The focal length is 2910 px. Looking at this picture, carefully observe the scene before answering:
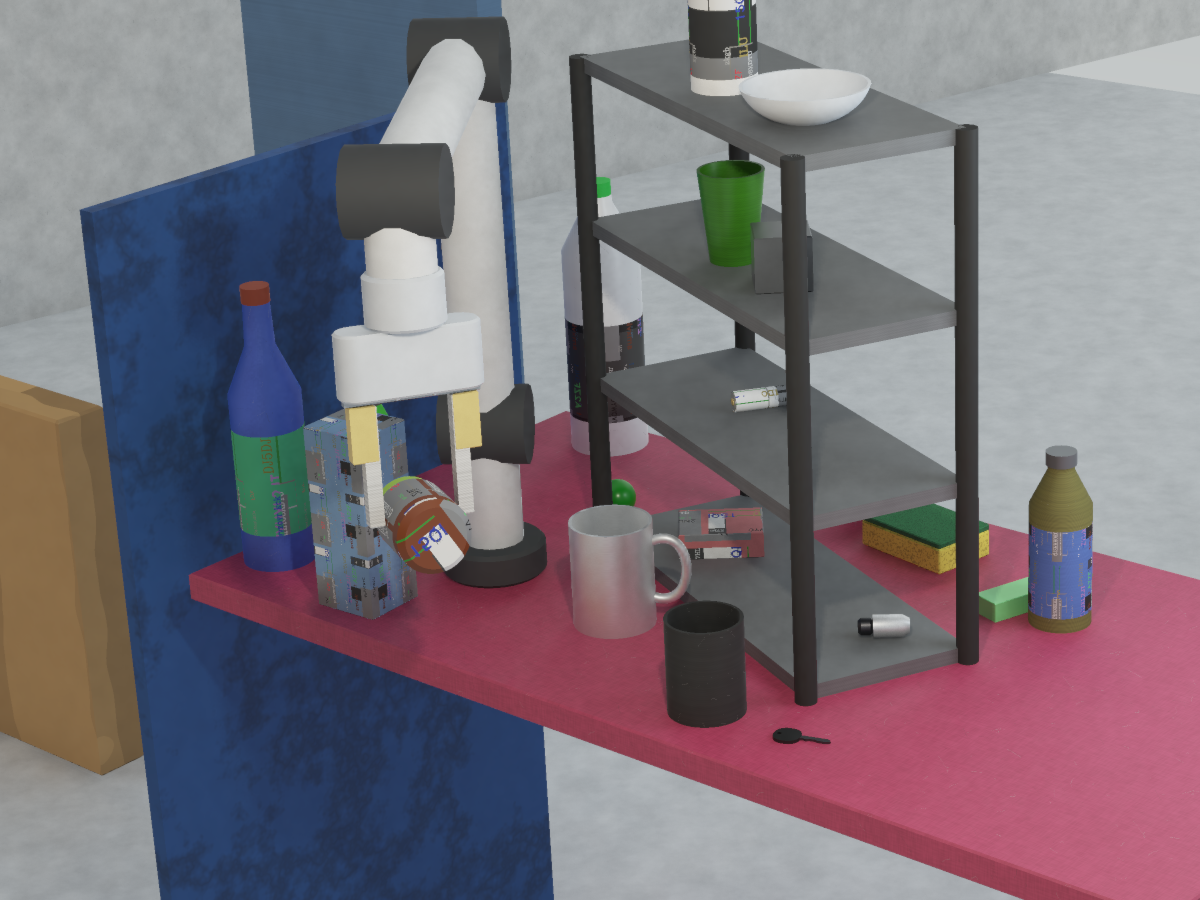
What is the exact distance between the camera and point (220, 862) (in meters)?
3.268

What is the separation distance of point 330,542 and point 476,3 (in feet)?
5.750

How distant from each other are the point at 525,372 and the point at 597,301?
9.444 ft

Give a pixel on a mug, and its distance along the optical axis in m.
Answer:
(705, 664), 2.619 m

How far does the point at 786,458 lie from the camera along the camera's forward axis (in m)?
2.756

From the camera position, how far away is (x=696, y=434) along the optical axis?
282.7 cm

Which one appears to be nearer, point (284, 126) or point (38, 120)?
point (284, 126)

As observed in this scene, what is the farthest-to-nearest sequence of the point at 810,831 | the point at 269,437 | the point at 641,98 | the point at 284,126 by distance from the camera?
the point at 284,126 > the point at 810,831 > the point at 269,437 > the point at 641,98

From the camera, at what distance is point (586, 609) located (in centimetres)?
283.0

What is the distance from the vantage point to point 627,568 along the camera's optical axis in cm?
280.6

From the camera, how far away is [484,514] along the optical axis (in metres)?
2.950

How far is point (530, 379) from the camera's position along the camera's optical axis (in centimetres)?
579.6

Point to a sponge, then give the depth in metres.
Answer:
[920, 536], 2.942 metres

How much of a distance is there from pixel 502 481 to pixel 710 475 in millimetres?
355

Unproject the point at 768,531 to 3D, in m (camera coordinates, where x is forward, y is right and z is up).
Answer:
(3.024, 0.175, -0.085)

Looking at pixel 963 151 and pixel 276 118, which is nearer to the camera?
pixel 963 151

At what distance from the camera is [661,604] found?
2.901 meters

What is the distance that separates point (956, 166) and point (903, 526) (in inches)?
20.42

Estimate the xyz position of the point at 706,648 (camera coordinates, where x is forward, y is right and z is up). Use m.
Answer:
(2.614, 0.096, -0.179)
